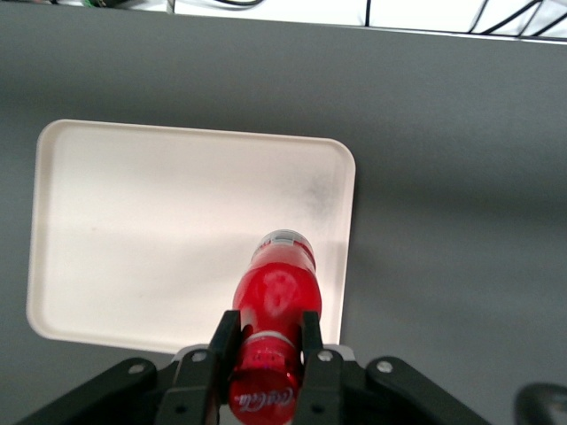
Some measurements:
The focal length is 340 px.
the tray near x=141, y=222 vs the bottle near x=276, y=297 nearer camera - the bottle
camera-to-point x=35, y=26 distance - 40.8 cm
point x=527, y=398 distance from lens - 39.0 cm
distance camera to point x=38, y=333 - 41.8 cm
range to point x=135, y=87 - 40.4 cm
